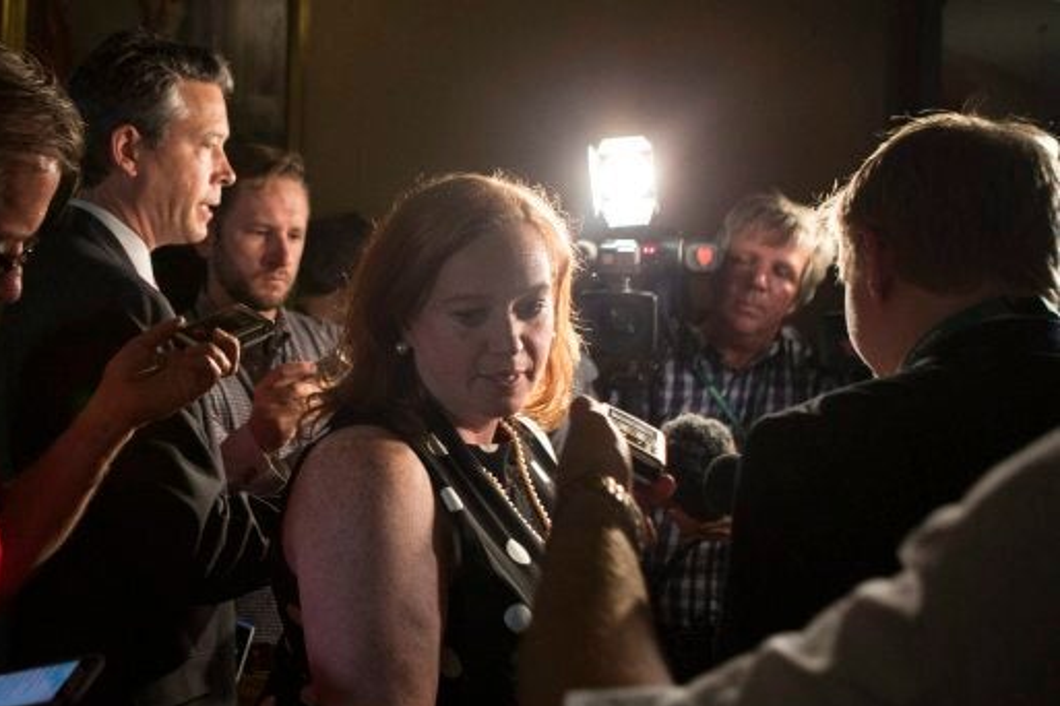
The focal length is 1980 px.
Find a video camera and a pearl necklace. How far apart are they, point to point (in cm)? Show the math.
Video camera: pixel (631, 265), depth ≈ 347.8 cm
Pearl necklace: pixel (523, 482), depth ≈ 217.6 cm
Offset across the image ≈ 43.7 cm
Depth offset = 347.8 − 217.6 = 130.2 cm
Straight-line distance = √(offset across the image² + depth offset²) = √(43.7² + 130.2²) = 137.3 cm
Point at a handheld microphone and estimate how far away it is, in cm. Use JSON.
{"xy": [699, 463], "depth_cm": 277.8}
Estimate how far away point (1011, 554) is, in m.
1.186
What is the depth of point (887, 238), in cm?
207.0
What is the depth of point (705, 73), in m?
4.666
